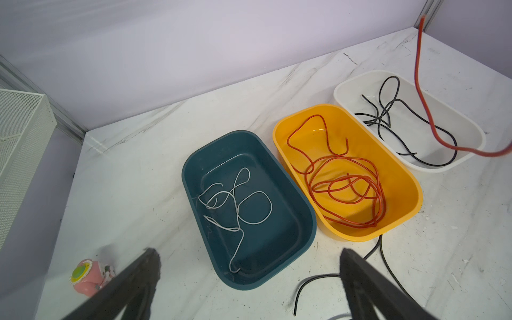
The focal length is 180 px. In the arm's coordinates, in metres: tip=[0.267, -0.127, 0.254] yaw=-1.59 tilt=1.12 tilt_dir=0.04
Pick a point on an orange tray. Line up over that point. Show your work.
Orange tray: pixel (400, 186)
Going straight down, the gripper lands at: (269, 289)
Error right in the picture ~ 0.230 m
Error up in the picture ~ 0.125 m
Picture right, in the arm's axes = (cos(yaw), sin(yaw)) = (cos(-1.59), sin(-1.59)) = (-0.019, -1.000)
Picture up, in the arm's axes = (-sin(yaw), cos(yaw)) = (1.000, -0.019)
Move = error right * picture right + error up * picture up = 0.230 * (-0.019, -1.000) + 0.125 * (1.000, -0.019) = (0.121, -0.232) m
Target = tip + move = (0.267, -0.127) + (0.121, -0.232) = (0.388, -0.359) m
Distance to move = sqrt(0.121**2 + (-0.232)**2) = 0.262 m
Lined up before the move (within 0.02 m)? 0.262 >= 0.02, so no
